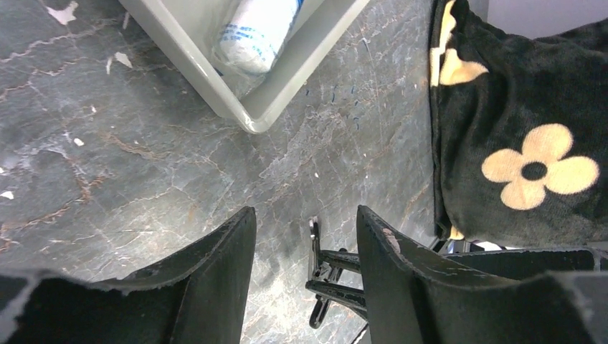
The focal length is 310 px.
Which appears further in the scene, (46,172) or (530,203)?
(530,203)

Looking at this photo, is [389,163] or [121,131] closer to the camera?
[121,131]

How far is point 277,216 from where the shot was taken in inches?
9.21

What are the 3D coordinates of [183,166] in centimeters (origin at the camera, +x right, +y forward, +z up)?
(-7.0, 17.2, 0.4)

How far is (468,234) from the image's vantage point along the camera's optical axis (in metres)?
0.48

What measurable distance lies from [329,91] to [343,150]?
2.21 inches

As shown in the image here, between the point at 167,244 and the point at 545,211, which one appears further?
the point at 545,211

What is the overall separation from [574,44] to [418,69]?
0.607 feet

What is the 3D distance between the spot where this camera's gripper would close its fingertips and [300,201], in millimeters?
101

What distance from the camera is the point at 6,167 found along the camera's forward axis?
0.392ft

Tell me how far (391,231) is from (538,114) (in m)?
0.33

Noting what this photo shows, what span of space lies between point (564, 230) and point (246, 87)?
1.329 feet

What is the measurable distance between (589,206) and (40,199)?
469 mm

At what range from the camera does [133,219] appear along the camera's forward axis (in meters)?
0.16

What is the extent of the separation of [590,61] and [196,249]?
1.438ft

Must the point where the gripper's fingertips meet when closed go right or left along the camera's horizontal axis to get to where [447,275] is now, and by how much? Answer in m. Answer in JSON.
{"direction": "right", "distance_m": 0.033}

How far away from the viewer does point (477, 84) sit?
37.4 cm

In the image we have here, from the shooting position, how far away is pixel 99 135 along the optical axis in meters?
0.14

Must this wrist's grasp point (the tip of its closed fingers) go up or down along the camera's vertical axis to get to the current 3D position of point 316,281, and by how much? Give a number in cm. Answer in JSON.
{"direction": "down", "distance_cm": 3.9}

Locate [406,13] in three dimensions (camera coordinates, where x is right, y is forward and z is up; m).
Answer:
(0.102, 0.320, 0.166)

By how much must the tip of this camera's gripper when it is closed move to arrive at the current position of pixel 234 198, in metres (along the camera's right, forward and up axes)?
(-0.047, 0.052, 0.002)

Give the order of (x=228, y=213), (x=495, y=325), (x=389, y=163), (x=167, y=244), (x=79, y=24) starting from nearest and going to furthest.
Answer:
(x=495, y=325) < (x=79, y=24) < (x=167, y=244) < (x=228, y=213) < (x=389, y=163)

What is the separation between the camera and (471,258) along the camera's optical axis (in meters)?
0.14

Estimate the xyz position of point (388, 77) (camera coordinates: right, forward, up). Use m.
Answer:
(0.082, 0.317, 0.098)

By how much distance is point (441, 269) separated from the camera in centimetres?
7.4

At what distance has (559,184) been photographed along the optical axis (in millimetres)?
344

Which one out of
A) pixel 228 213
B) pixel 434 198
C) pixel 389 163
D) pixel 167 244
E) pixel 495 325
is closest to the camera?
pixel 495 325
